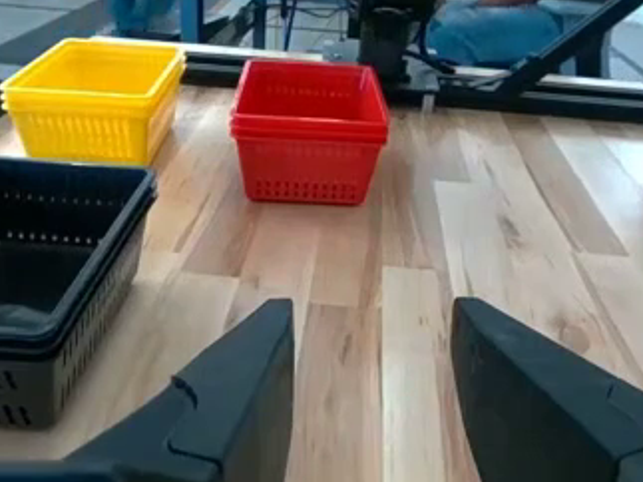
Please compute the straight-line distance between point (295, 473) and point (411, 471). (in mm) ~49 mm.
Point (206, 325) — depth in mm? ~355 mm.
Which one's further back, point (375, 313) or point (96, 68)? Point (96, 68).
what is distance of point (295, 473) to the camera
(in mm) ~273 mm.
